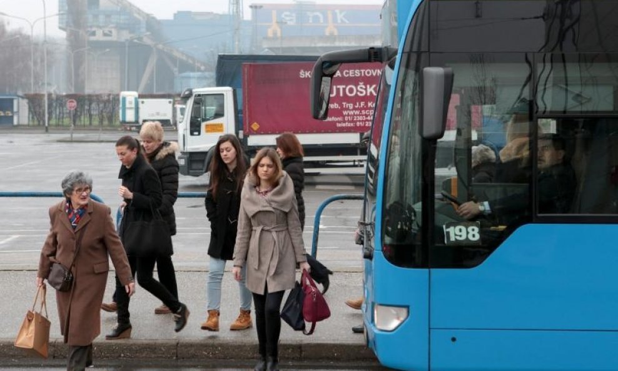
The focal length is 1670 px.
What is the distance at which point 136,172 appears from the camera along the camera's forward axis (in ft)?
42.2

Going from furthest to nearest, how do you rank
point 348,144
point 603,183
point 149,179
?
point 348,144
point 149,179
point 603,183

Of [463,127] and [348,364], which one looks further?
[348,364]

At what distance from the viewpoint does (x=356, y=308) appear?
14.6m

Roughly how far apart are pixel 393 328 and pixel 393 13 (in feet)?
7.00

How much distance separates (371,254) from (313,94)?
1191 mm

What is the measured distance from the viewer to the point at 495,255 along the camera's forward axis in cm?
1001

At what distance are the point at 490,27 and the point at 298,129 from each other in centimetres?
3134

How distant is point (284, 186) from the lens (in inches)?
459

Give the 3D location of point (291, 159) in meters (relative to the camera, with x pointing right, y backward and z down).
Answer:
(-0.16, -14.62, -0.23)

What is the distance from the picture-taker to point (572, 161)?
9.91m

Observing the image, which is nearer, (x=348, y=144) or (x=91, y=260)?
(x=91, y=260)

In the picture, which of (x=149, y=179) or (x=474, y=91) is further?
(x=149, y=179)

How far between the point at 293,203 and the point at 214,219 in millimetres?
1708

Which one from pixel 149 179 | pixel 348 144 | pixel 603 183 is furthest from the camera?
pixel 348 144

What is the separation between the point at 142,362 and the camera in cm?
1286

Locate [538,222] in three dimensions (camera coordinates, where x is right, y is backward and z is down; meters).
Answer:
(1.37, -9.97, 0.22)

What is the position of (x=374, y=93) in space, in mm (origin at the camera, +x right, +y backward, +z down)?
(1633, -41663, -2297)

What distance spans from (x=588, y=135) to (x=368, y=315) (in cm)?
198

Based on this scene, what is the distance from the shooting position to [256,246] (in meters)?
11.6

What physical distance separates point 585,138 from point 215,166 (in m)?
4.07

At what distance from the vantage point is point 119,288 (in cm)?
1337

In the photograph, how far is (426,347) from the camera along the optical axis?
10126 millimetres
